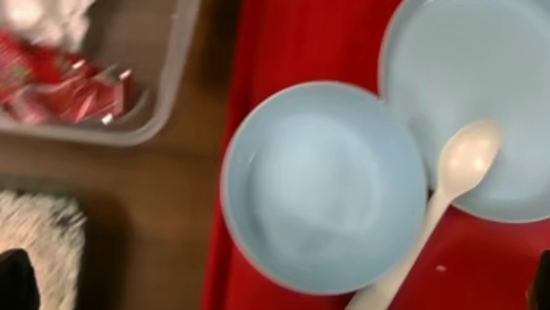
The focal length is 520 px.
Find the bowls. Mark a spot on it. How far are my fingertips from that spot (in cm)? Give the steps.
Where the fingertips would meet: at (283, 276), depth ≈ 9.5 cm
Bowls: at (323, 185), depth ≈ 33.3 cm
Ahead = object depth − fingertip depth = 33.3 − 9.5 = 23.8 cm
Right of the fingertips ≈ 2.3 cm
Down from the fingertips ≈ 2.5 cm
Total distance = √(ahead² + right² + down²) = √(23.8² + 2.3² + 2.5²) = 24.0 cm
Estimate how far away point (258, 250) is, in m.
0.303
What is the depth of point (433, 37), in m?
0.375
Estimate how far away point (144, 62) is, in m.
0.336
